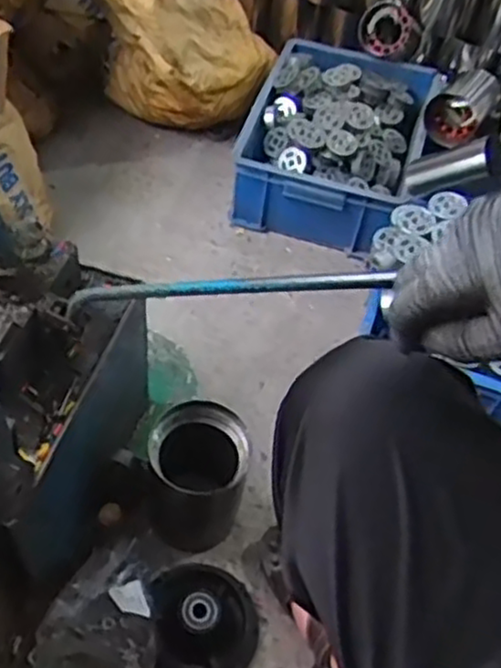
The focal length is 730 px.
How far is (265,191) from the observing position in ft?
4.039

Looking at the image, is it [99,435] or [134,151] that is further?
[134,151]

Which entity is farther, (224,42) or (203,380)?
(224,42)

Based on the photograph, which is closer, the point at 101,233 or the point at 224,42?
the point at 101,233

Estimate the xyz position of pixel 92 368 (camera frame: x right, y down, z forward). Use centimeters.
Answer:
(-17.5, 3.8, 80.0)

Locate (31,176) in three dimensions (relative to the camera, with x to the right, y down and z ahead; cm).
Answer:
(-35.8, -25.8, 116.7)

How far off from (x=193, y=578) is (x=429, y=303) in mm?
607

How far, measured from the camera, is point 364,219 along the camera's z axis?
1235 mm

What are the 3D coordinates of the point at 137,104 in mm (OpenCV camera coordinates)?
(-225, -457, 1430)

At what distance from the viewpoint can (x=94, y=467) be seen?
844mm

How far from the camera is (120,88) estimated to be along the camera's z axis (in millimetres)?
1449

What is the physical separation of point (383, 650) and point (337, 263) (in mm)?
884

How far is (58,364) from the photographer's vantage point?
0.777 m

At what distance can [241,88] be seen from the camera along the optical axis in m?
1.353

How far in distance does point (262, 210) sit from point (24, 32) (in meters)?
0.576

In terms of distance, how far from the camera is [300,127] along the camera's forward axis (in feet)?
4.205

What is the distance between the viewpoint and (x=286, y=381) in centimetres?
116.6

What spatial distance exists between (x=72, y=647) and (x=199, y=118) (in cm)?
95.8

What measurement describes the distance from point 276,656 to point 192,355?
0.469 meters

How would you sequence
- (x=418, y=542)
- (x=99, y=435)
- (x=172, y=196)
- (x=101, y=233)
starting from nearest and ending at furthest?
(x=418, y=542) < (x=99, y=435) < (x=101, y=233) < (x=172, y=196)

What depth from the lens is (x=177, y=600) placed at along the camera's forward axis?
2.889 feet

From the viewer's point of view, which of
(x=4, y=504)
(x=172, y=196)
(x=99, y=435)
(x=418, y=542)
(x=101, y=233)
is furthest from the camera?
(x=172, y=196)

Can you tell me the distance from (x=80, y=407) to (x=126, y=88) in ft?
2.851
